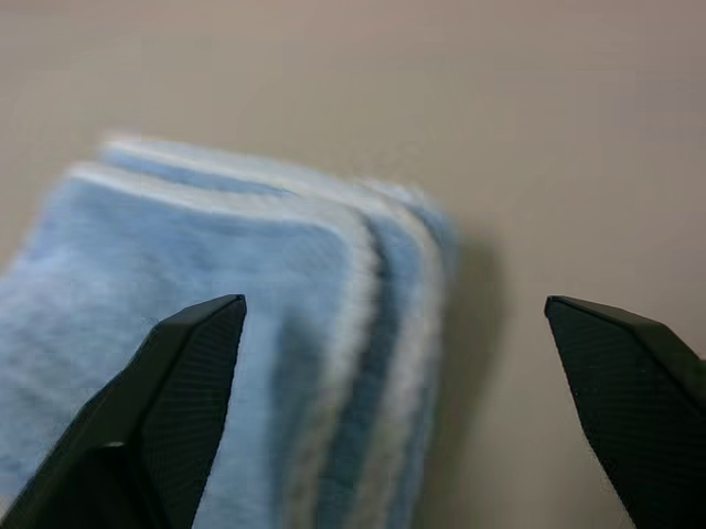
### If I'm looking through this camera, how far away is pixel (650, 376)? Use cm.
Approximately 6.7 cm.

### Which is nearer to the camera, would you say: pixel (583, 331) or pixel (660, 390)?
Pixel (660, 390) is in front.

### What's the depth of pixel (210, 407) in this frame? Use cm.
I'd say 7.8 cm.

